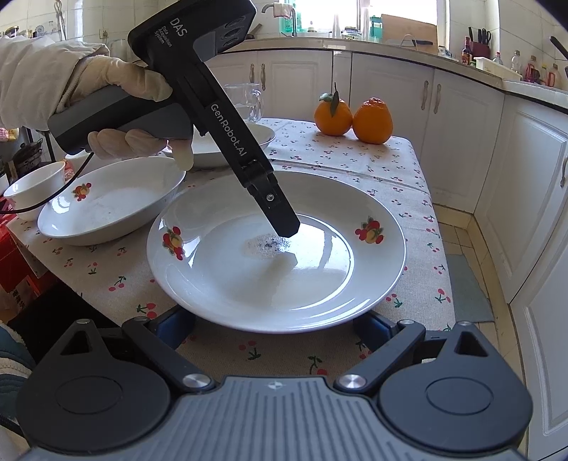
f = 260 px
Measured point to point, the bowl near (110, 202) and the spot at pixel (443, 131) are 1.302 m apart.
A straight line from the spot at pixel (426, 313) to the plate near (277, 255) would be 0.113 m long.
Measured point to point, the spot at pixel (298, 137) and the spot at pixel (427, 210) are 0.299 m apart.
